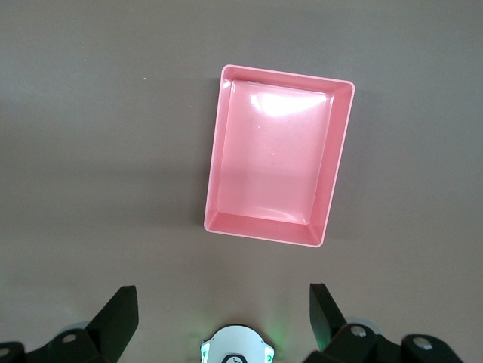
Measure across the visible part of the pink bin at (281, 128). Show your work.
Actual size: about 32.8 cm
Edges: (266, 239), (289, 73)
Size in the image = sqrt((289 - 266)^2 + (239 - 73)^2) = 168 px
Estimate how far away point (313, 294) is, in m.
0.14
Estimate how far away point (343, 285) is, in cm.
70.9
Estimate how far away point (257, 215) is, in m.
0.68
